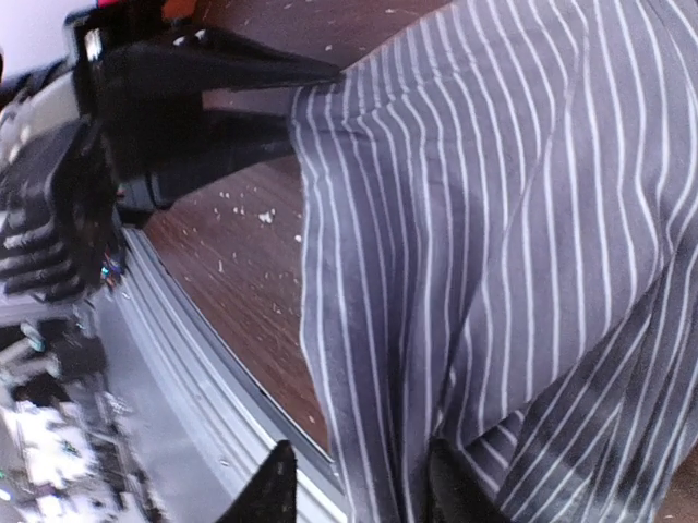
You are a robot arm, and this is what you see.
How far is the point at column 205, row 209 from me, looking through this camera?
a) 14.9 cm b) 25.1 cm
b
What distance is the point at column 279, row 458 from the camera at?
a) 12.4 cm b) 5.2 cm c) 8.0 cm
c
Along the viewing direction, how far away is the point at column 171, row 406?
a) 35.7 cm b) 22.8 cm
a
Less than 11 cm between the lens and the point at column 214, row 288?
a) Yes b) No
b
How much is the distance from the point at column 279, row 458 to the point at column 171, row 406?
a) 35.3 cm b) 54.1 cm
a
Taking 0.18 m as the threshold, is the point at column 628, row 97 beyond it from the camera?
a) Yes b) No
b
